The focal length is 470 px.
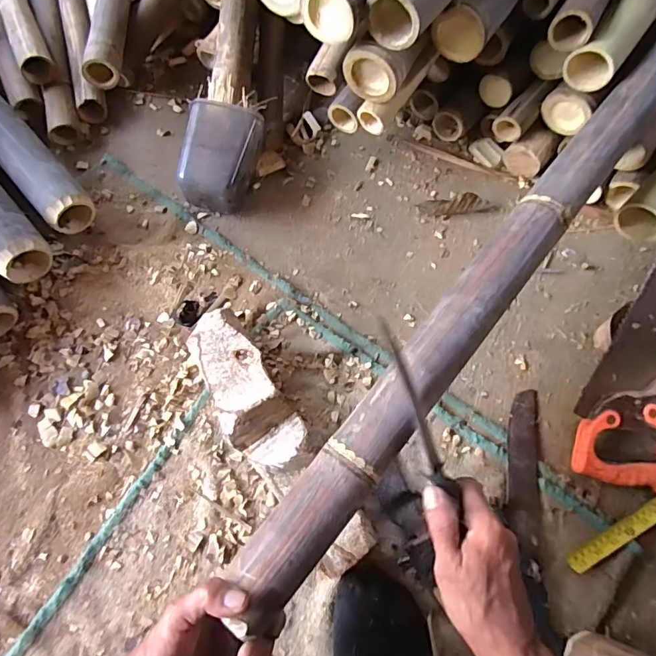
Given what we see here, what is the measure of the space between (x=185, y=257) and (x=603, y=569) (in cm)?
65.2

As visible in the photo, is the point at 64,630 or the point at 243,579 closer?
the point at 243,579

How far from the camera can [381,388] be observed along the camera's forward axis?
0.49m

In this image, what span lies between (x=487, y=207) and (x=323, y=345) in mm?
351

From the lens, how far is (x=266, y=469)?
0.55m

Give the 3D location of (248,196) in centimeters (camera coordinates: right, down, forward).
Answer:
(-12.7, -21.0, 72.3)

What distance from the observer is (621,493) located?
2.069 feet

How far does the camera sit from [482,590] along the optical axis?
41.5cm

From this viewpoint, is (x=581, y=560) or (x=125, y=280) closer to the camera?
(x=581, y=560)

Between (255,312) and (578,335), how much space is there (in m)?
0.46

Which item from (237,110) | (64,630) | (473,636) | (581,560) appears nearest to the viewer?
(473,636)

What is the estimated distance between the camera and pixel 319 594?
1.848ft

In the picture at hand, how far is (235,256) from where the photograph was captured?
2.248 ft

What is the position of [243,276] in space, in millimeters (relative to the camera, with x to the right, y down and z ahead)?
(-124, -76, 677)

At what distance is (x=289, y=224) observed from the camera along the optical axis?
0.72 metres

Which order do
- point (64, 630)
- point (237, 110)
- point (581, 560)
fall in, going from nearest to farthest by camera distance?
point (64, 630), point (581, 560), point (237, 110)

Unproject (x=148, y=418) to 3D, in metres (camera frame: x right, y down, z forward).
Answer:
(-0.232, 0.115, 0.602)

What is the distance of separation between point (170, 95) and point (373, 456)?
2.264ft

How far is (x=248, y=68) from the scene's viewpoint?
0.70m

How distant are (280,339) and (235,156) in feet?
0.86

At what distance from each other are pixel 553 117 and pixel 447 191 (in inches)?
7.24

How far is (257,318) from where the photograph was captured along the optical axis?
0.66 metres

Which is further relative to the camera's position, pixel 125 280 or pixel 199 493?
pixel 125 280
